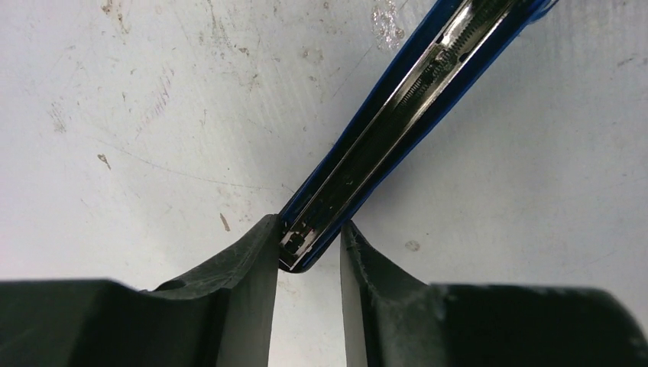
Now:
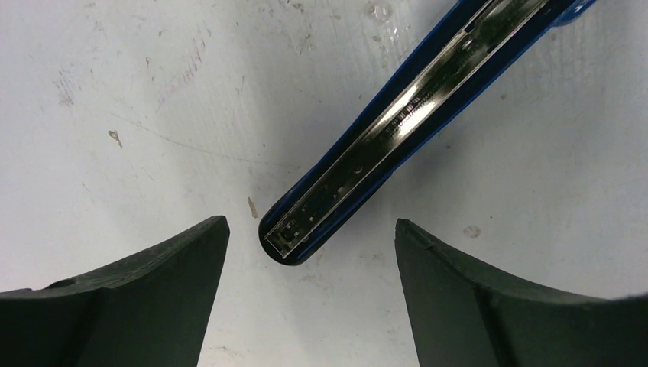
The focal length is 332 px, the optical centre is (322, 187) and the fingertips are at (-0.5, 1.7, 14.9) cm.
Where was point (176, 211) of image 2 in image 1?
[161, 224]
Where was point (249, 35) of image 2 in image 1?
[206, 74]
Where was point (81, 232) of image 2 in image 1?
[85, 241]
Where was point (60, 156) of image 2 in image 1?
[60, 175]
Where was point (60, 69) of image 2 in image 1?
[52, 101]
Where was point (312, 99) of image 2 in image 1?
[264, 130]
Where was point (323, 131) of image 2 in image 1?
[276, 158]
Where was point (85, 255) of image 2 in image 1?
[91, 261]
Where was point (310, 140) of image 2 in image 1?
[266, 165]
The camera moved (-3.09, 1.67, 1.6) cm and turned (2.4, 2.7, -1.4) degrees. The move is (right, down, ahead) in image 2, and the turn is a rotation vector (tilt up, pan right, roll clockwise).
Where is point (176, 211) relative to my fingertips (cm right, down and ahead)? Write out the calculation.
In image 1: (161, 224)
Lens distortion: small
Without the rotation = (161, 224) rotated by (-2.4, -2.7, 1.4) degrees = (139, 235)
Disparity in x = 139 − 176 = -37 px
Pixels from centre = 139 − 322 = -183 px
Depth = (focal length × move right − pixels from centre × move ahead) / disparity = (332 × (-3.09) − (-183) × 1.6) / (-37) = (-1025.88 − (-292.8)) / (-37) = -733.08 / (-37) = 19.8 cm
Right of the camera = (x − centre x) × depth / focal length = (176 − 322) × 19.8 / 332 = -8.7 cm
Down from the camera = (y − centre y) × depth / focal length = (211 − 187) × 19.8 / 332 = 1.4 cm
From the fingertips = (right, down, depth) − fingertips = (-8.7, 1.4, 19.8) − (-0.5, 1.7, 14.9) = (-8.2, -0.3, 4.9) cm
Would closing now pinch that exact spot? no
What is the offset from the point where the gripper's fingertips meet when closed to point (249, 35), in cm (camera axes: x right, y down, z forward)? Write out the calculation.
In image 1: (206, 74)
Lens distortion: small
Without the rotation = (206, 74) rotated by (-2.4, -2.7, 1.4) degrees = (193, 84)
Disparity in x = 193 − 249 = -56 px
Pixels from centre = 193 − 322 = -129 px
Depth = (focal length × move right − pixels from centre × move ahead) / disparity = (332 × (-3.09) − (-129) × 1.6) / (-56) = (-1025.88 − (-206.4)) / (-56) = -819.48 / (-56) = 14.6 cm
Right of the camera = (x − centre x) × depth / focal length = (249 − 322) × 14.6 / 332 = -3.2 cm
Down from the camera = (y − centre y) × depth / focal length = (35 − 187) × 14.6 / 332 = -6.7 cm
From the fingertips = (right, down, depth) − fingertips = (-3.2, -6.7, 14.6) − (-0.5, 1.7, 14.9) = (-2.7, -8.4, -0.3) cm
Would closing now pinch that exact spot? no
